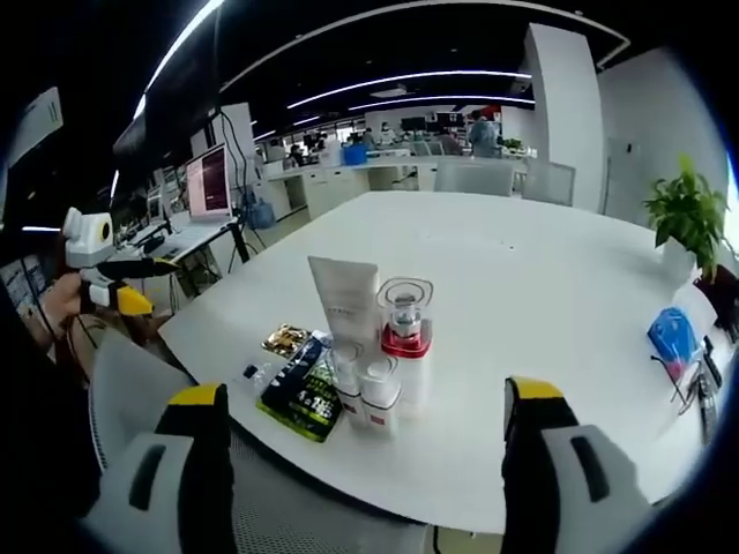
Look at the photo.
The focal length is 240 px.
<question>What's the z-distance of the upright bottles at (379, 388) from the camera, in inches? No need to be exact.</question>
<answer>about 7 in</answer>
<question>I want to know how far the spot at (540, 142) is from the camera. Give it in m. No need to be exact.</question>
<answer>about 1.83 m</answer>
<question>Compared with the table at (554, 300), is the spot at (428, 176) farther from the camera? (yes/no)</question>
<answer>yes</answer>
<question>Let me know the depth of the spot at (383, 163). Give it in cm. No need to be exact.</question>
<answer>about 256 cm</answer>
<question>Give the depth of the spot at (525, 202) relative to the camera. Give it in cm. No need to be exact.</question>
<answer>about 86 cm</answer>
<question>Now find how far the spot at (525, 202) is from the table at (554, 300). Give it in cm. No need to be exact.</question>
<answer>about 72 cm</answer>
